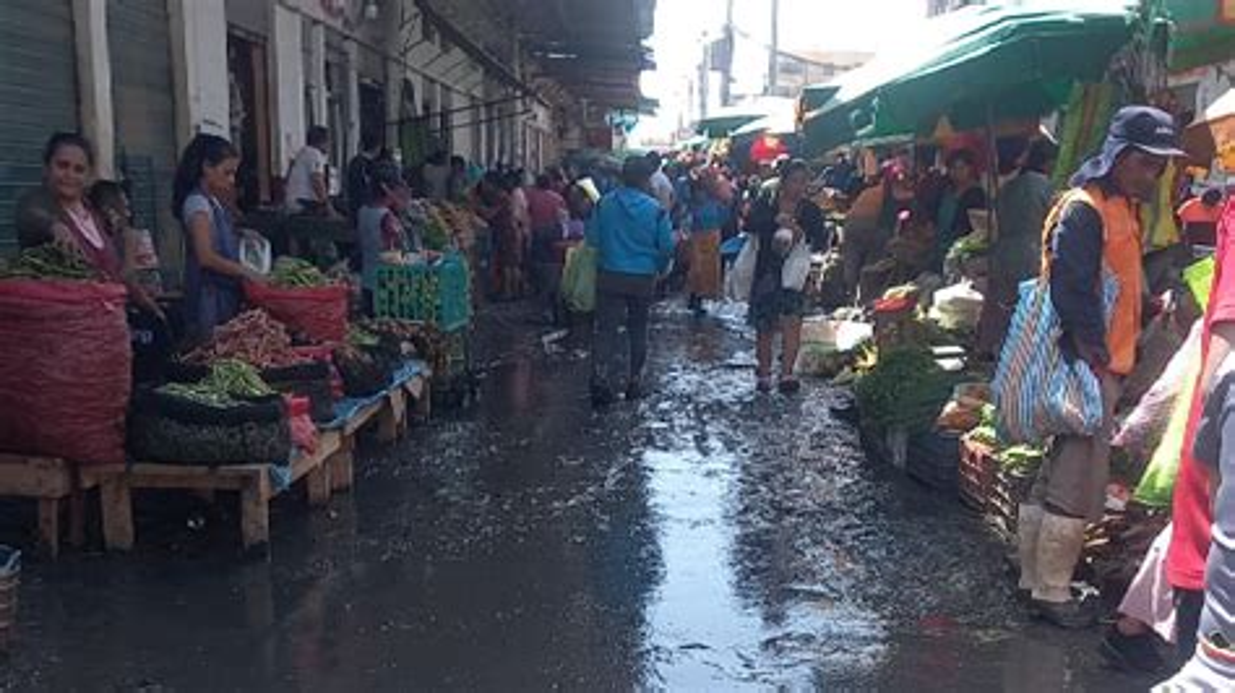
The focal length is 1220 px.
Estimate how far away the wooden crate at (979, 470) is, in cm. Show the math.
Endpoints: (979, 442), (979, 510)
Actual size ≈ 35.6 cm
Apparent size = 510 − 442 = 68 px
Distance from the camera = focal length × actual size ÷ apparent size = 1220 × 35.6 ÷ 68 = 638.7 cm
